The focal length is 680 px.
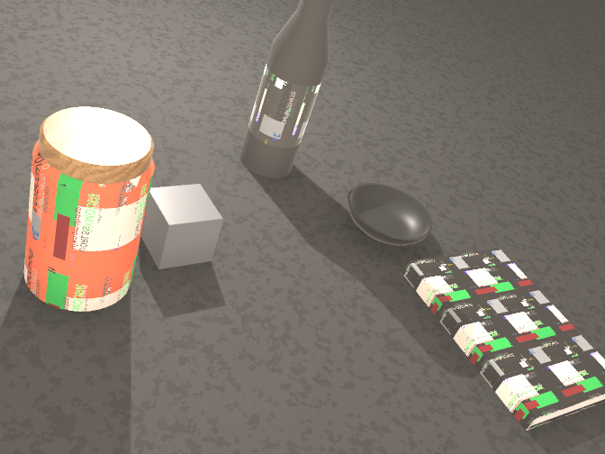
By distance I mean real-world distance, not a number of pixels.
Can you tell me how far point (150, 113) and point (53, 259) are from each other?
0.33 metres

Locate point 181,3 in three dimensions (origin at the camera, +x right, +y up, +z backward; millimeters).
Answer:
(-186, 344, -1048)

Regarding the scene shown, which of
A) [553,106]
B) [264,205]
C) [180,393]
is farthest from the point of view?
[553,106]

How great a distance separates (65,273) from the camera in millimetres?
492

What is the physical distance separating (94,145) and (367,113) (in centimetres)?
54.9

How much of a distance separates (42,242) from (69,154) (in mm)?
78

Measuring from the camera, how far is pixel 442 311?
63.9 centimetres

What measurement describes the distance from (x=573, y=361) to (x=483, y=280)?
0.11 meters

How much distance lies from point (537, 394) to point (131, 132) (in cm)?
39.6

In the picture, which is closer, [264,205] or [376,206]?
[264,205]

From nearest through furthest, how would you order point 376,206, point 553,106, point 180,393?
point 180,393, point 376,206, point 553,106

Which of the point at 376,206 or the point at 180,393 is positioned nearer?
the point at 180,393

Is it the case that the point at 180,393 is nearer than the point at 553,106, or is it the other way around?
the point at 180,393

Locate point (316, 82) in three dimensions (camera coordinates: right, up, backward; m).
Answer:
(0.014, 0.146, -0.687)

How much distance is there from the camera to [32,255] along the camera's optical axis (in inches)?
19.60

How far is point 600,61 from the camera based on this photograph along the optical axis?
4.907 ft

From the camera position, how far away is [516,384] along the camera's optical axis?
581 millimetres

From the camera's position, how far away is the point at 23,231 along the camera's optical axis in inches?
22.54

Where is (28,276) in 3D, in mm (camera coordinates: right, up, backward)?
(-207, -38, -515)

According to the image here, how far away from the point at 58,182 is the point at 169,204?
13.8cm

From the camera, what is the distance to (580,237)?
851 mm

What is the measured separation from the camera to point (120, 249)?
0.49 meters

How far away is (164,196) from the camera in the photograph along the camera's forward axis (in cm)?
58.3
